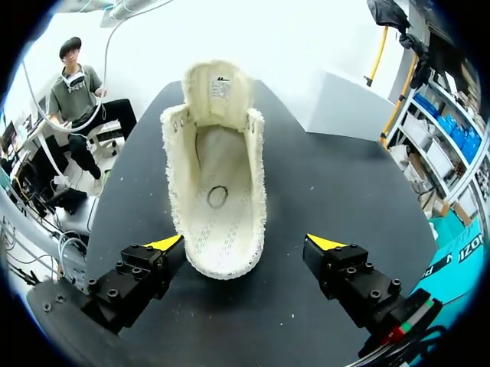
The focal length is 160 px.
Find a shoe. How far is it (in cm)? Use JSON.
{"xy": [217, 179], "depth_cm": 19.5}
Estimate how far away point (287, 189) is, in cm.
21.0
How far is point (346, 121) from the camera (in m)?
0.30
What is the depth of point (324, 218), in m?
0.19
